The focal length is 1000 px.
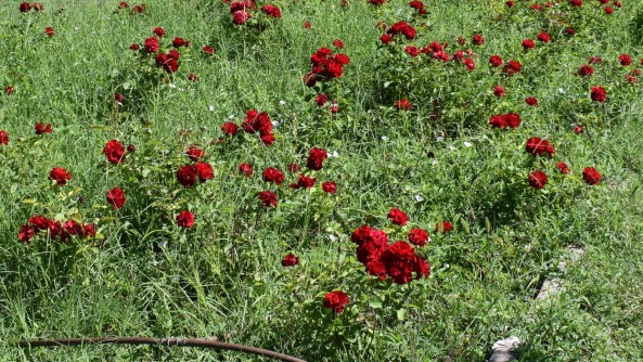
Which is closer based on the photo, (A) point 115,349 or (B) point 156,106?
(A) point 115,349

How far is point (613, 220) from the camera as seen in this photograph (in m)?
3.77

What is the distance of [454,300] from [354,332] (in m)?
0.41

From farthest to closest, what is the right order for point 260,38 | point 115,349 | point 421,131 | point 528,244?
point 260,38, point 421,131, point 528,244, point 115,349

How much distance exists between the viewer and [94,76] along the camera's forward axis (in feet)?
15.7

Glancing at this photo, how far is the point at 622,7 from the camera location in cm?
625

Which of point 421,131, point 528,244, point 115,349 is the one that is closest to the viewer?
point 115,349

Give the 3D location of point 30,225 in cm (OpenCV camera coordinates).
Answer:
(-85, 13, 290)

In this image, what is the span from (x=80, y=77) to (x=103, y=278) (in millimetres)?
2043

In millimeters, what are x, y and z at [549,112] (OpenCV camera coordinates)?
(1043, -319, 4653)

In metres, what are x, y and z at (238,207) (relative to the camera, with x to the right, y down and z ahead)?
(-0.28, 0.09, 3.29)

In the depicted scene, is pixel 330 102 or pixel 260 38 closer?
pixel 330 102

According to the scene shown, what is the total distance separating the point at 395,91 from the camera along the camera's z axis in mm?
4562

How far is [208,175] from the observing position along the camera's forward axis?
2959 millimetres

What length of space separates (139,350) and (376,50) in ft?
8.00

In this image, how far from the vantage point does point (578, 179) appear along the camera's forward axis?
141 inches

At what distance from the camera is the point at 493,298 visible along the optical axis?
3.07 m

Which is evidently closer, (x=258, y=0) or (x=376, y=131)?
(x=376, y=131)

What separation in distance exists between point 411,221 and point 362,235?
98 centimetres

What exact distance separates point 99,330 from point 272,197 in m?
0.62

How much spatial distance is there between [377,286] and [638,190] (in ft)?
5.81

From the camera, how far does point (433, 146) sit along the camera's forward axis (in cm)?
413

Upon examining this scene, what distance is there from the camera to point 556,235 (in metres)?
3.54
